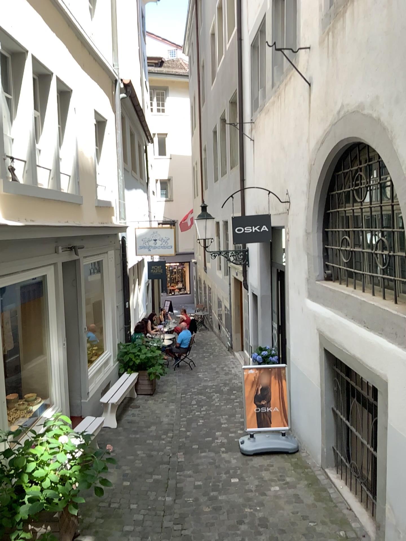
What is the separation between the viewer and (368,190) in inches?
166

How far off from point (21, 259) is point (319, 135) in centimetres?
345

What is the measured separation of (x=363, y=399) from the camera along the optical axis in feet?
13.9

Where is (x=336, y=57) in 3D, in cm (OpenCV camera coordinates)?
(125, -199, 426)

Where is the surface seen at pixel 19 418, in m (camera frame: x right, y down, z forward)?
(-1.95, 1.58, 4.78)

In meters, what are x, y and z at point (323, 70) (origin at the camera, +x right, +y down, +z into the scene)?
(1.22, -2.03, 4.61)

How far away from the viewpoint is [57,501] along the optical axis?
385 cm

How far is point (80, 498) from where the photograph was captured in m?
3.99

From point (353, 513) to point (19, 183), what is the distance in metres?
4.84

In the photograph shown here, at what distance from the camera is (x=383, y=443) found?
3799 millimetres

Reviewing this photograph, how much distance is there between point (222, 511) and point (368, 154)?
3.79 meters

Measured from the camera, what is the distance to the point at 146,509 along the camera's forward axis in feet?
15.2

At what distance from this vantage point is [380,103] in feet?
11.3

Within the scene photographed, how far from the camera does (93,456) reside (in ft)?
13.9

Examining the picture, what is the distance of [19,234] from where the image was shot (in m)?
4.53

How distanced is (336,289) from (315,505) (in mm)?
2266

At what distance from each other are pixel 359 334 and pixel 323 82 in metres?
2.55
